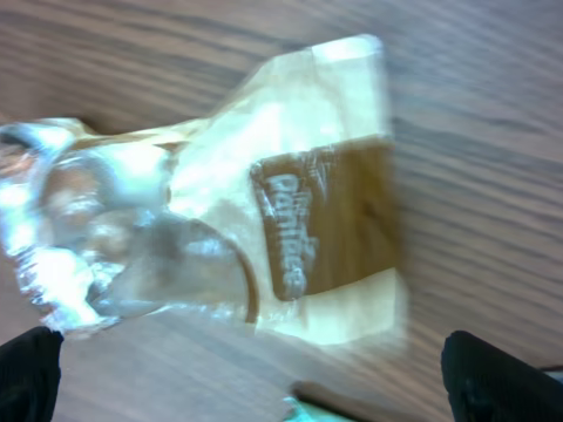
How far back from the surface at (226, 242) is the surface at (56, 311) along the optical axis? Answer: Approximately 36 millimetres.
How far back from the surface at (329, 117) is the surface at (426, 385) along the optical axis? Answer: Approximately 65 millimetres.
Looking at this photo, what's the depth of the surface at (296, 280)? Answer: Approximately 182 millimetres.
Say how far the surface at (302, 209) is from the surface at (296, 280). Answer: Approximately 35 millimetres.
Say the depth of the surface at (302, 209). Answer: Approximately 174 millimetres.
